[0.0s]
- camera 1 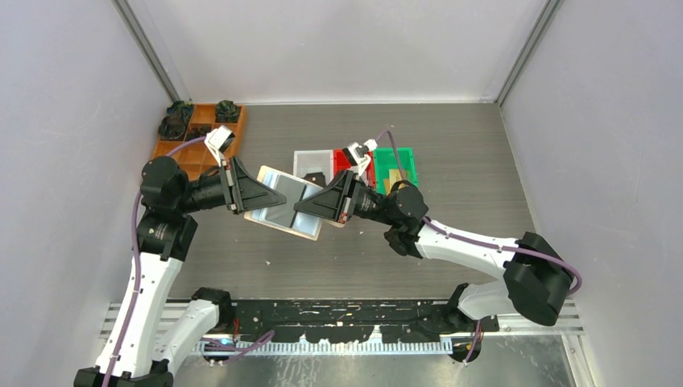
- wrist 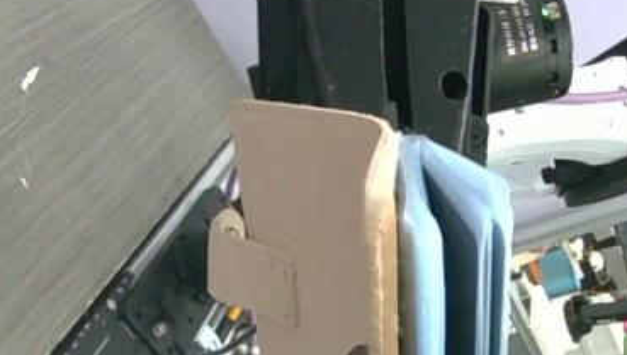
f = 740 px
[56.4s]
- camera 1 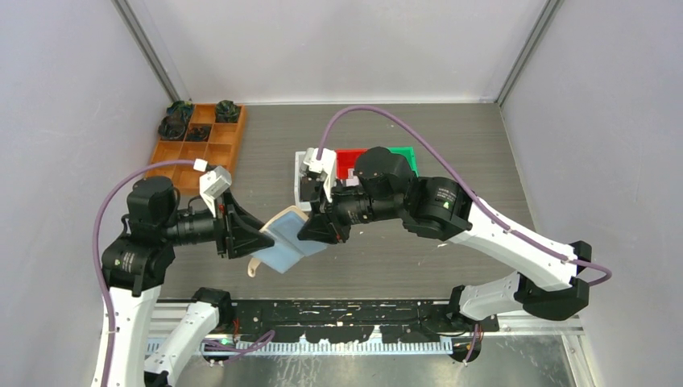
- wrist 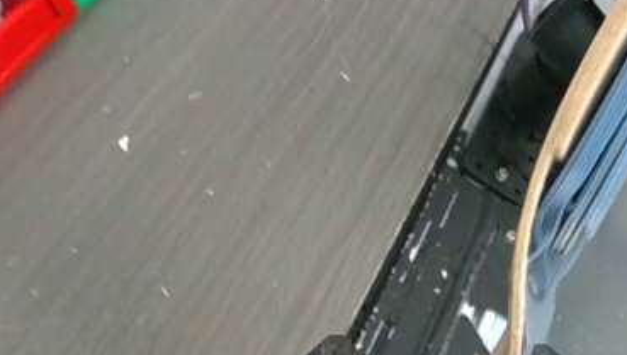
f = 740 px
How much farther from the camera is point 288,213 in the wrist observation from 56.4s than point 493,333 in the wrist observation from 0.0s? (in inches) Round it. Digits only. 17
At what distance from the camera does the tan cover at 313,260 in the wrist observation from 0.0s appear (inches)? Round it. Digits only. 7
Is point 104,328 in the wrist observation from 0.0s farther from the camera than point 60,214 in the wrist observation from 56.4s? Yes.
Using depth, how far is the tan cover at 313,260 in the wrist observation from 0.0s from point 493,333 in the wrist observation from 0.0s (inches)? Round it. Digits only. 3
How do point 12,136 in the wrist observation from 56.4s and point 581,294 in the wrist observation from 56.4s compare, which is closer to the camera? point 12,136 in the wrist observation from 56.4s
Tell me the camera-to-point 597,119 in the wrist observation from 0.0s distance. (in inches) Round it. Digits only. 18
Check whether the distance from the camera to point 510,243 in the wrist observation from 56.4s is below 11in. No.
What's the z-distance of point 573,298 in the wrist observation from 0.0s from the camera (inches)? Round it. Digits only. 60
